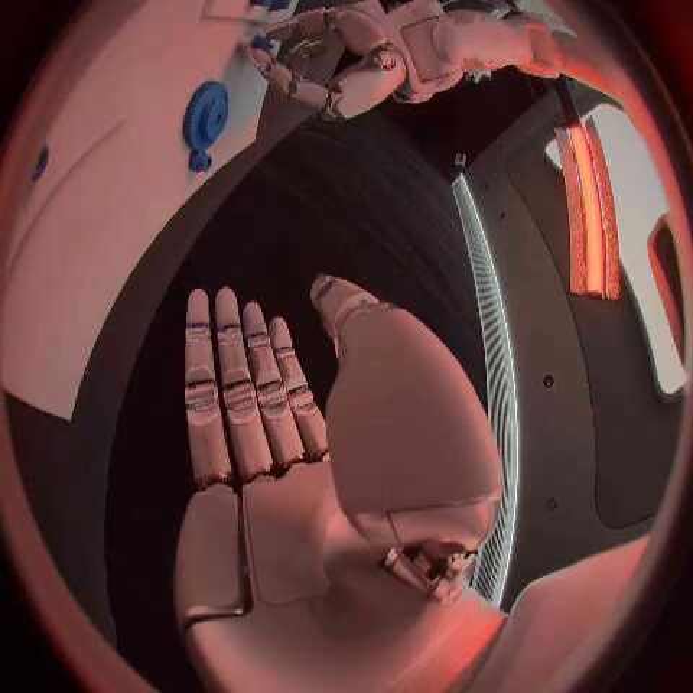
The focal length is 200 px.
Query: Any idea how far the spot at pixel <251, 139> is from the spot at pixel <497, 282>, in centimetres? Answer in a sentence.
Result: The vector from the spot at pixel <251, 139> to the spot at pixel <497, 282> has a length of 225.1 centimetres.
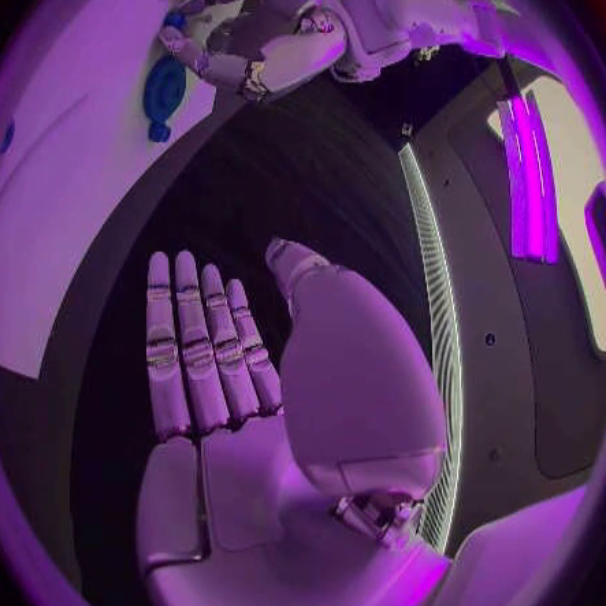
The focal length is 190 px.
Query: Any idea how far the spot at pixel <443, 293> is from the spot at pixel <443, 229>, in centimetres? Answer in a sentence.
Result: The vector from the spot at pixel <443, 293> to the spot at pixel <443, 229> has a length of 60.7 centimetres.
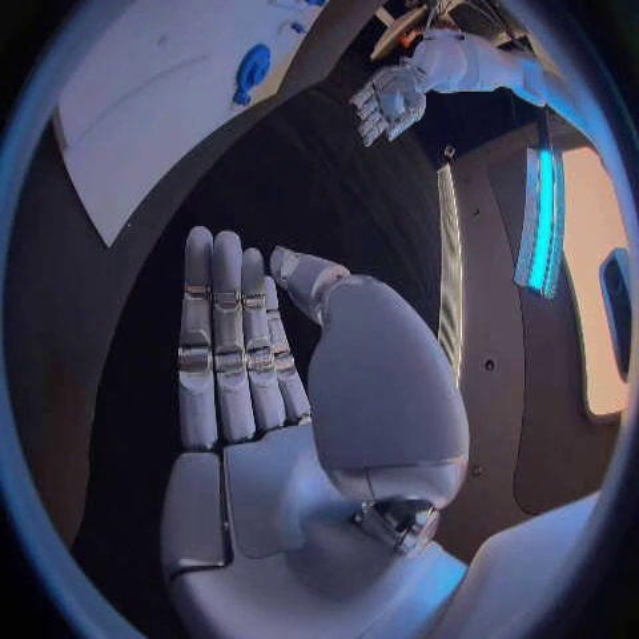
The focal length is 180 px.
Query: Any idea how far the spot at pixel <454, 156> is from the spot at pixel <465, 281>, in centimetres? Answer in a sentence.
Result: The vector from the spot at pixel <454, 156> to the spot at pixel <465, 281> has a length of 171.9 centimetres.
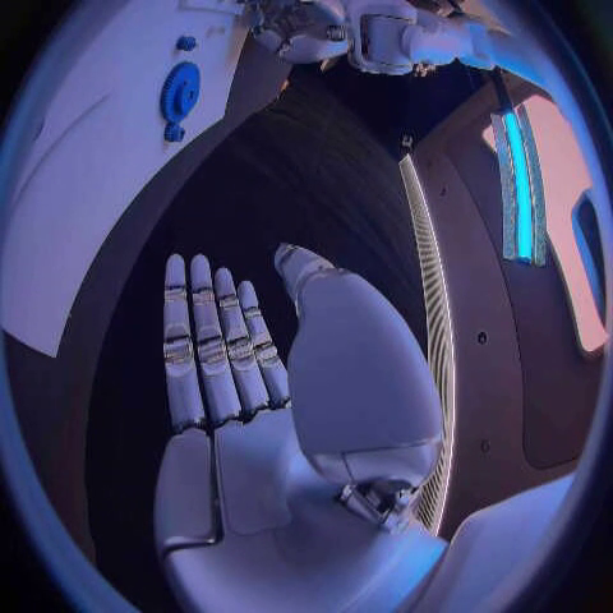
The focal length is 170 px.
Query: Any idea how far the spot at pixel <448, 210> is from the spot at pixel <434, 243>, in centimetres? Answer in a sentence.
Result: The vector from the spot at pixel <448, 210> to the spot at pixel <434, 243> has a length of 38.5 centimetres.
